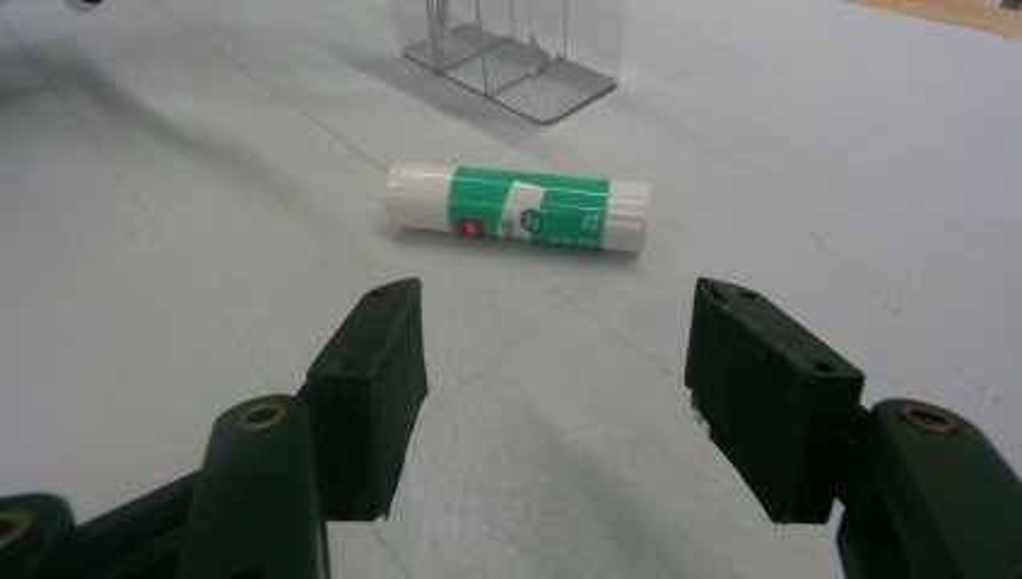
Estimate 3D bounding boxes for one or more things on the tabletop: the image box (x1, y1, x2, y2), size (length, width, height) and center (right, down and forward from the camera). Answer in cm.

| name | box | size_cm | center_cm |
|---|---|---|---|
| green white glue stick | [386, 164, 651, 253] | [9.4, 1.8, 2.6] | [0.1, -2.7, 19.4] |

